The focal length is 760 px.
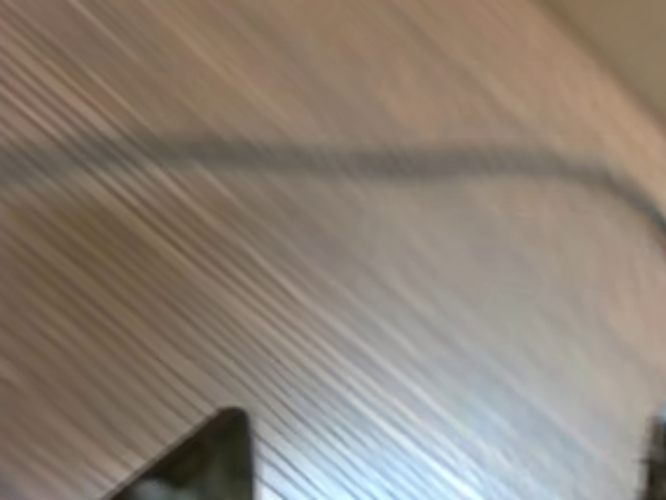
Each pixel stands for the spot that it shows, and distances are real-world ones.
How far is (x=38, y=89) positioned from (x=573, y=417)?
8.89 inches

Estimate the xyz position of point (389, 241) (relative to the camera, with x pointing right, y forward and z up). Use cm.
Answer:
(2.2, 28.5, 0.3)

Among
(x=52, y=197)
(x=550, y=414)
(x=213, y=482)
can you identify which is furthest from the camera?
(x=550, y=414)

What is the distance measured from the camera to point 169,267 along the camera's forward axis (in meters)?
0.269

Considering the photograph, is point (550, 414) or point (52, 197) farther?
point (550, 414)

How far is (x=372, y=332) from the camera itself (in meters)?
0.279

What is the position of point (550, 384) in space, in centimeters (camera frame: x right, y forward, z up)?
(8.4, 29.0, -5.2)

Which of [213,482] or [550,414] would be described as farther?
[550,414]

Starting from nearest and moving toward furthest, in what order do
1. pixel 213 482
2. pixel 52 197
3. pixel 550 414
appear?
pixel 213 482, pixel 52 197, pixel 550 414

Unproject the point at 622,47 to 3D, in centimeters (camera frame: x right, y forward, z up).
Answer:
(11.9, 29.4, 8.3)

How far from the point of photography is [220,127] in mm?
279

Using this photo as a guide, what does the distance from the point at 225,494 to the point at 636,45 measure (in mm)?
263

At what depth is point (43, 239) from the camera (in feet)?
0.861

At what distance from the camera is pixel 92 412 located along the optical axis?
0.258m

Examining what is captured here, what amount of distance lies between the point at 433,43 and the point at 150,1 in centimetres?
10.8

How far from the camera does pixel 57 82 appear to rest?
27.0 cm

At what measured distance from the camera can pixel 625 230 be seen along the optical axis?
30.7 cm

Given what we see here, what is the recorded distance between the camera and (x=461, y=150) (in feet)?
0.974

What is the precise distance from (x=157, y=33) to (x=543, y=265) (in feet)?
0.555

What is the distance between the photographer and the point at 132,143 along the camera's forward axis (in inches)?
10.72

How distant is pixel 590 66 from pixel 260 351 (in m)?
0.182

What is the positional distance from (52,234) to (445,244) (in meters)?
0.135

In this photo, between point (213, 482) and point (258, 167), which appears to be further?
point (258, 167)
